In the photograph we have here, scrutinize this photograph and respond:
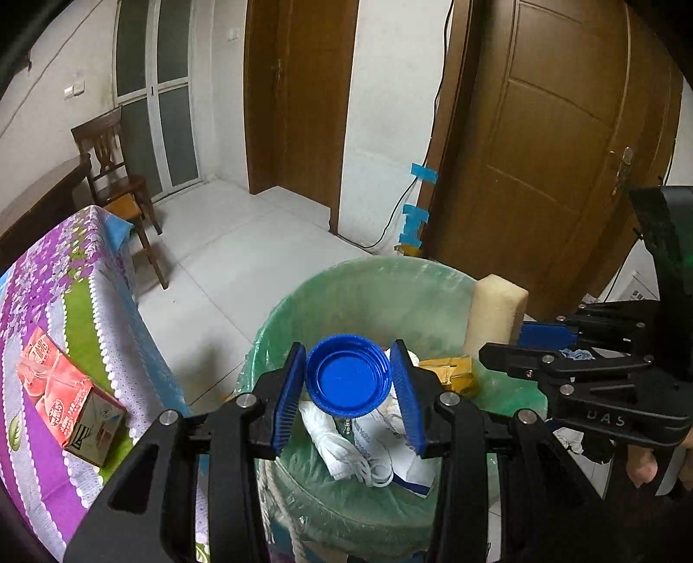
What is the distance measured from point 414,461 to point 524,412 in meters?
0.153

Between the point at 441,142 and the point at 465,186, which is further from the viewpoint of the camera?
the point at 465,186

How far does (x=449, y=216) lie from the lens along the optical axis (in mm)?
1253

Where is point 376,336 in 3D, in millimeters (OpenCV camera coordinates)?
(34, 60, 318)

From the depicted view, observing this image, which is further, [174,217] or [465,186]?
[174,217]

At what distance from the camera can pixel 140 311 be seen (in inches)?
40.13

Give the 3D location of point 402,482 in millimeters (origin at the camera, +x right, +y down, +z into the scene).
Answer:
(42, 155, 165)

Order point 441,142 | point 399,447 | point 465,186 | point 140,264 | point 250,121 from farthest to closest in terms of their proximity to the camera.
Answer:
point 250,121
point 140,264
point 465,186
point 441,142
point 399,447

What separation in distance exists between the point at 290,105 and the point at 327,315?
1.771m

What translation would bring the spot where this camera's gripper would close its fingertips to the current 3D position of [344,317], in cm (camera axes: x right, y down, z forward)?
(-0.4, -0.2, 15.3)

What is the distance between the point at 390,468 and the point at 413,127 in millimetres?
1113

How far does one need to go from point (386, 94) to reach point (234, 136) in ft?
4.351

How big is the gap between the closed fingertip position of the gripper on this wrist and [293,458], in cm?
8.8

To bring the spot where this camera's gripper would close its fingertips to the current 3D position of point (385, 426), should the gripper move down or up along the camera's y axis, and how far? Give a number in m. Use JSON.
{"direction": "down", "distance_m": 0.089}

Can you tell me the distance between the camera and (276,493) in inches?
4.81

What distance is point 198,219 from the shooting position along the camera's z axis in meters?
1.608

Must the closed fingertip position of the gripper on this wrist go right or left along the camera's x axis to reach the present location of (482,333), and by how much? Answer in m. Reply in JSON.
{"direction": "right", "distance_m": 0.085}

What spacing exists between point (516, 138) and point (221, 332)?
150.8 cm

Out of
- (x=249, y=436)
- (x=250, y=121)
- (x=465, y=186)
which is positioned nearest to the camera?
(x=249, y=436)

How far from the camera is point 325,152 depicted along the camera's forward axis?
1.530 m

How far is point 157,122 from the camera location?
4.556ft

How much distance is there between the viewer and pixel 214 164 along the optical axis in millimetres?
2018

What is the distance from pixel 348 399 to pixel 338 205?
1403 millimetres

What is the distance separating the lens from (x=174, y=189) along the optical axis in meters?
1.875

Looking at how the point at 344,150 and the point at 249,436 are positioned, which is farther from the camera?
the point at 344,150

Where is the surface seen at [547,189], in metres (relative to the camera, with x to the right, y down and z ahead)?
(0.863, -0.423, 0.854)

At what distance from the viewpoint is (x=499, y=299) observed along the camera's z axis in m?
0.140
